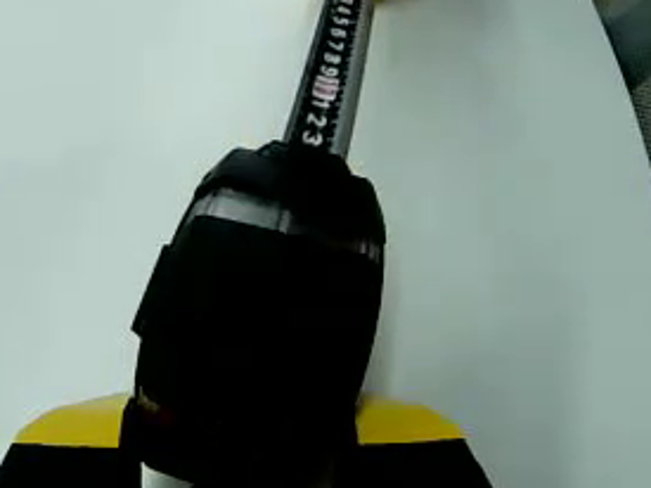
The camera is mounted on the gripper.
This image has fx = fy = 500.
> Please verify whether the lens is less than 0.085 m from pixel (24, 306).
no
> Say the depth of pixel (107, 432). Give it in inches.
3.6 in
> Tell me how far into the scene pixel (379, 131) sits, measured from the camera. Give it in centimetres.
22.2 cm
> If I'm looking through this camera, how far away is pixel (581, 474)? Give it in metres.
0.161 m
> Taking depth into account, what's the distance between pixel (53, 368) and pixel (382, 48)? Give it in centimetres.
21.5 cm
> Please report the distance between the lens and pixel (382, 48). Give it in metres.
0.249 m
